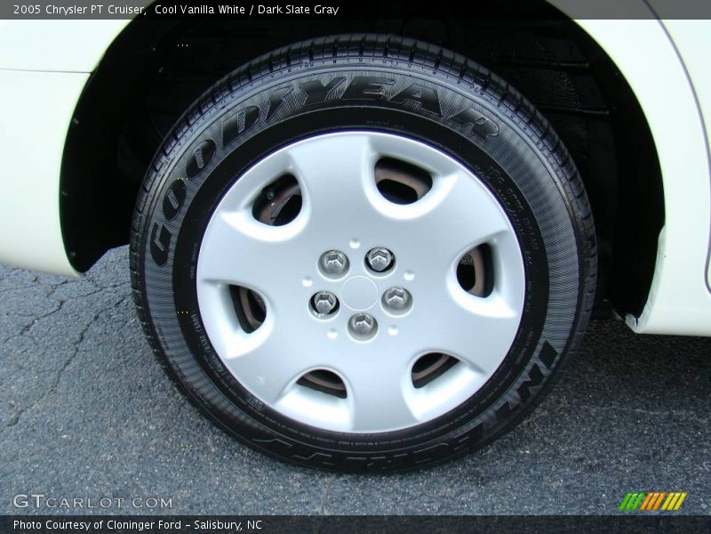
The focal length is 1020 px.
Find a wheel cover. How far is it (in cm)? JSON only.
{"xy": [359, 287], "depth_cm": 127.3}
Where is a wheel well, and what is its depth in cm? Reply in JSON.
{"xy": [496, 44], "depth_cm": 135.1}
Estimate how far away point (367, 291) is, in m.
1.275
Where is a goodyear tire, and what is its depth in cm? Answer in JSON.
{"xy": [362, 255], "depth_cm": 126.0}
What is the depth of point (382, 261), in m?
1.263
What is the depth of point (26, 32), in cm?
118.9
